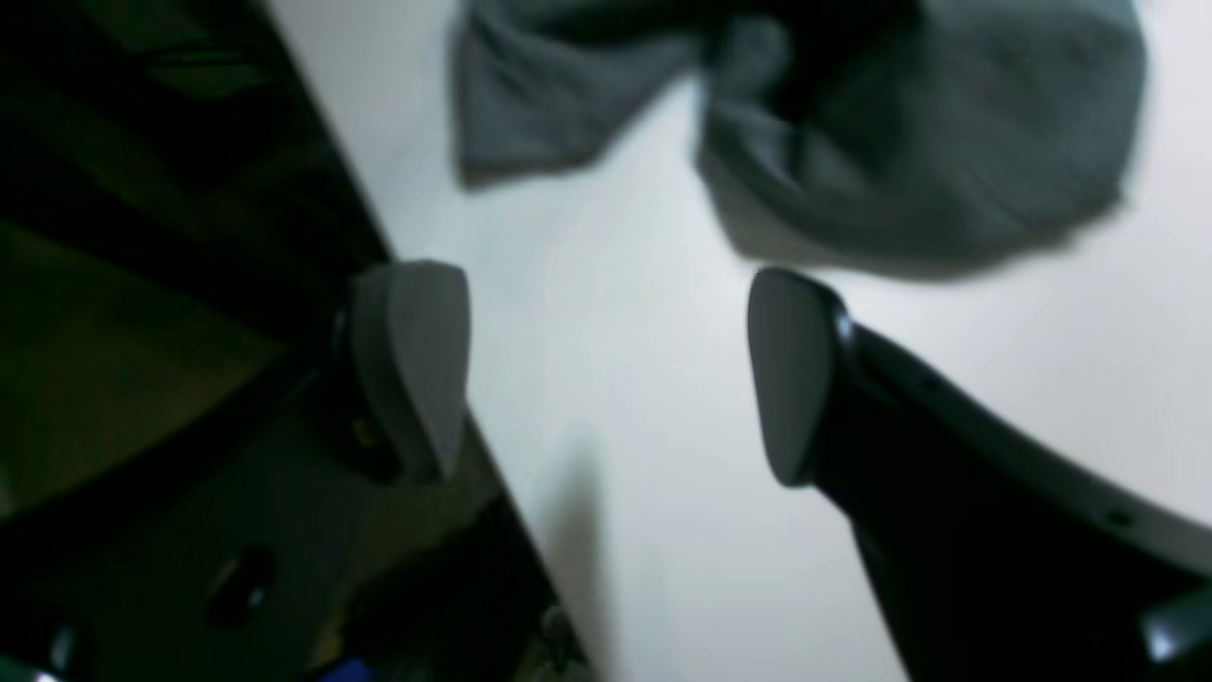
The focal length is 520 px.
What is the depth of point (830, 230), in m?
0.189
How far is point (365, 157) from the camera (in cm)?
20.5
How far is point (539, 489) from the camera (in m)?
0.183
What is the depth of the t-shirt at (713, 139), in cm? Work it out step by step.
Physical size ≈ 24.1 cm
Endpoints: (456, 139), (1134, 139)
Apparent size = 1134 - 456 = 678 px
Depth = focal length * physical size / apparent size = 520 * 24.1 / 678 = 18.5 cm
